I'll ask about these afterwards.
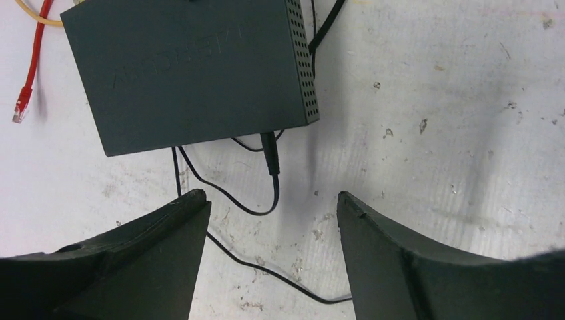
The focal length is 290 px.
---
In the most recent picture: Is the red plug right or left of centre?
Left.
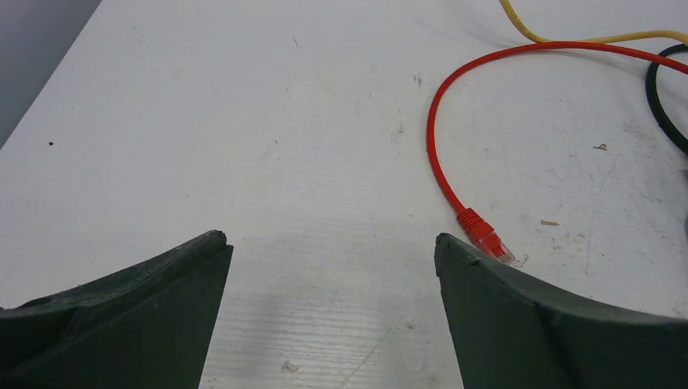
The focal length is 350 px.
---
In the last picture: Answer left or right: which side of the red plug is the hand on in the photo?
Left.
